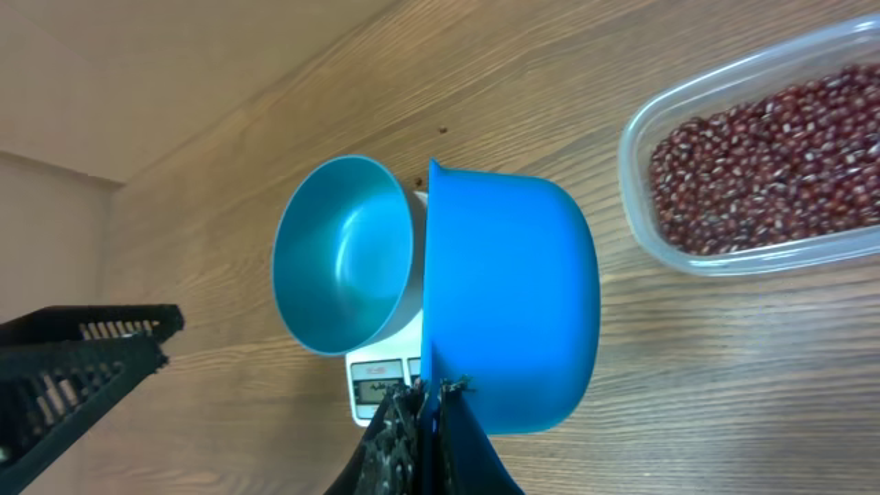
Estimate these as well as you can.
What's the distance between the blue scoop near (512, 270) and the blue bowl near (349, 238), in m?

0.356 m

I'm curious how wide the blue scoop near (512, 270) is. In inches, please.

1.6 in

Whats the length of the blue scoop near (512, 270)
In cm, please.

6.5 cm

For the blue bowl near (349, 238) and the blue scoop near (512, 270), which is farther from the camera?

the blue bowl

